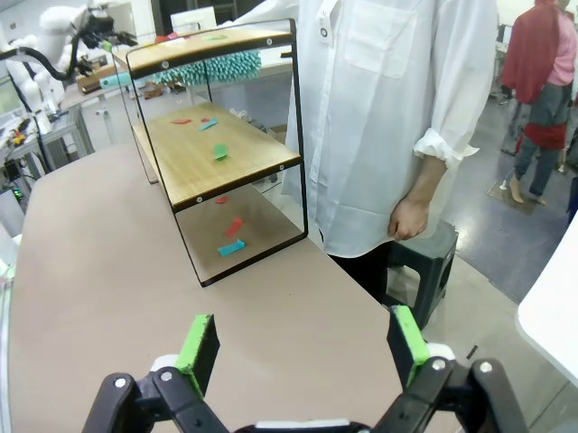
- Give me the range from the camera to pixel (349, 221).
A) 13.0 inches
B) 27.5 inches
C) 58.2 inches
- B) 27.5 inches
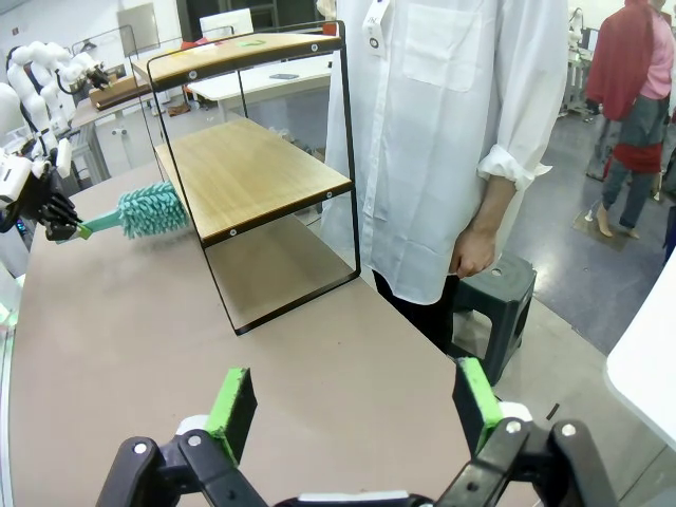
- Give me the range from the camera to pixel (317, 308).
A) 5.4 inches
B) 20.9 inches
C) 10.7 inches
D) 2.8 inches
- B) 20.9 inches
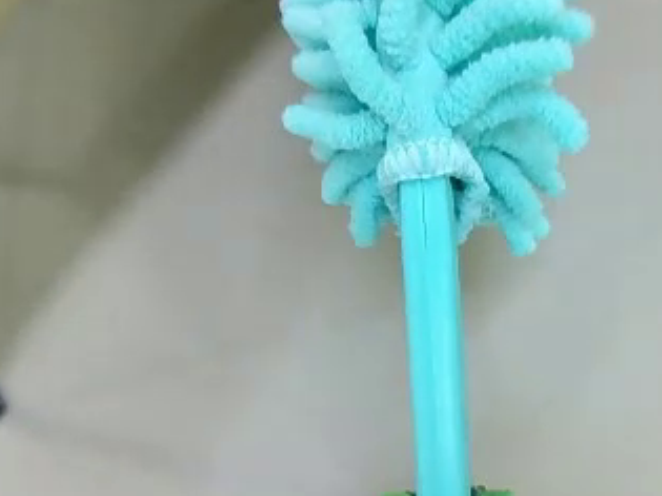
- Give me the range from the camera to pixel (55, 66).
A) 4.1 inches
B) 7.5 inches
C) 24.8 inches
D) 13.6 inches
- D) 13.6 inches
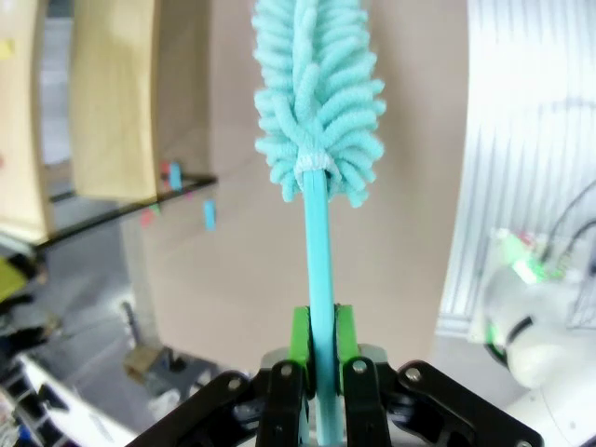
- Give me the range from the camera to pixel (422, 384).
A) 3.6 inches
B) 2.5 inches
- A) 3.6 inches
